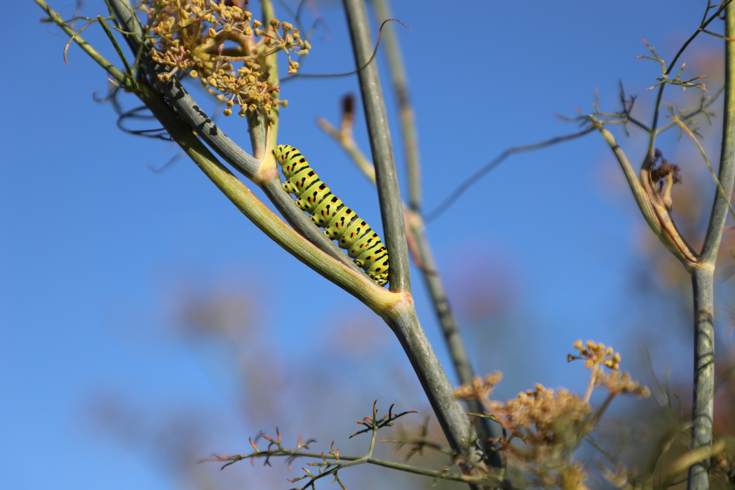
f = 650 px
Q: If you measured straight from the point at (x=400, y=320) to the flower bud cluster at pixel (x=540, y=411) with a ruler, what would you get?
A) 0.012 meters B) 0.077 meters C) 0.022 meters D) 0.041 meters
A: D
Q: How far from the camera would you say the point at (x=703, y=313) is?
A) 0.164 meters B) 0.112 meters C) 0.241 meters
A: A
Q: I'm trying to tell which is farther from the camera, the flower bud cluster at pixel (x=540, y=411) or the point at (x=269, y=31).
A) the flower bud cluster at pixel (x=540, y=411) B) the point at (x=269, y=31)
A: B
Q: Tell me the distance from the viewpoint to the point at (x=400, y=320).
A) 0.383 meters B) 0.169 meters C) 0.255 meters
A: B
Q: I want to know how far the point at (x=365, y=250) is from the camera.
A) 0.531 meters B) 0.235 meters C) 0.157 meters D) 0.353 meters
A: B
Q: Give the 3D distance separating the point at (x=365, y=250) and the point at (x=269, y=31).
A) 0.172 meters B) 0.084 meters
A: B
